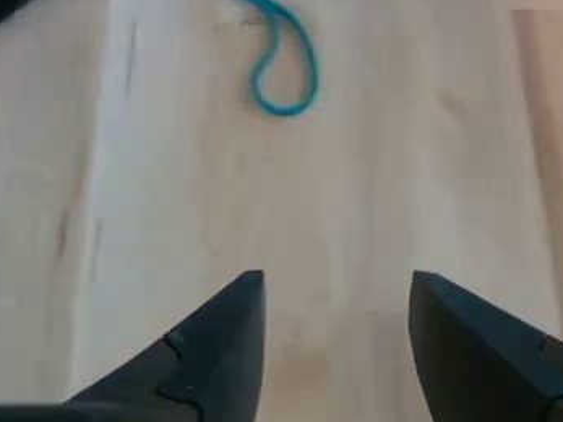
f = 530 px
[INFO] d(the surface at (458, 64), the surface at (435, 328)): 16.5 cm
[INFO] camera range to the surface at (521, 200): 20.8 cm
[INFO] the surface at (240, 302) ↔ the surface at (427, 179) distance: 14.1 cm
